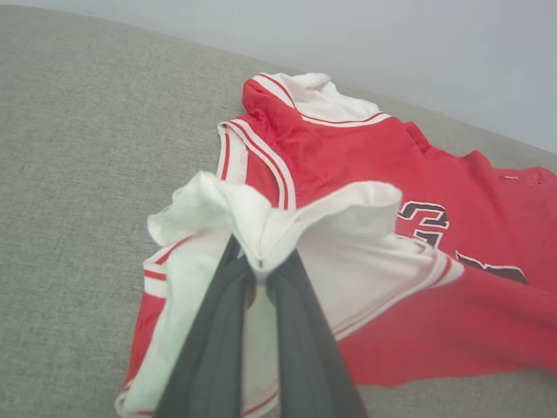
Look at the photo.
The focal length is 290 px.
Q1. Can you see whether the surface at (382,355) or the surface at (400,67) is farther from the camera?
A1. The surface at (400,67), I'd say.

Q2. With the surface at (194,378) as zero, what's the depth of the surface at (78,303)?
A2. The surface at (78,303) is farther by 9.8 cm.

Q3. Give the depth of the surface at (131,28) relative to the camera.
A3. Close to 33.9 cm.

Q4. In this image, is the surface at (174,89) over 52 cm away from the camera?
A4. No

